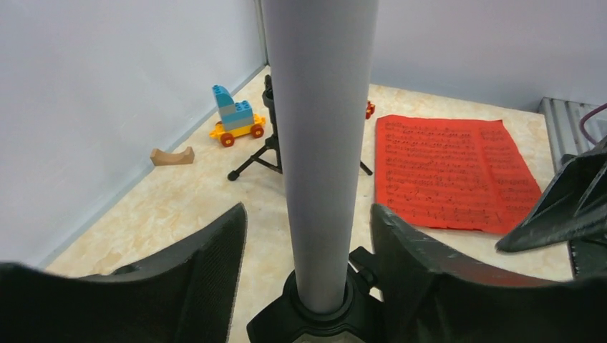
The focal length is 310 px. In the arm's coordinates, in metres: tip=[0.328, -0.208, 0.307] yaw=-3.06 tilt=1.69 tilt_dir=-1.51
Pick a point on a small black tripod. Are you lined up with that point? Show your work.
Small black tripod: pixel (270, 146)
Spot straight below the gripper: below the picture
Gap right in the picture ≈ -0.081 m
Gap up in the picture ≈ 0.314 m
Picture right, in the arm's axes = (cos(yaw), sin(yaw)) = (cos(-3.06), sin(-3.06)) = (-0.997, -0.082)
Picture up, in the arm's axes = (-sin(yaw), cos(yaw)) = (0.082, -0.997)
Move = gap right · picture right + gap up · picture up = -0.081 · (-0.997, -0.082) + 0.314 · (0.082, -0.997) = (0.107, -0.306) m
New position = tip + move = (0.328, -0.208) + (0.107, -0.306) = (0.435, -0.514) m
Distance to move = √(0.107² + (-0.306)²) = 0.324 m
Lined up (within 0.02 m)? 0.324 ≥ 0.02, so no
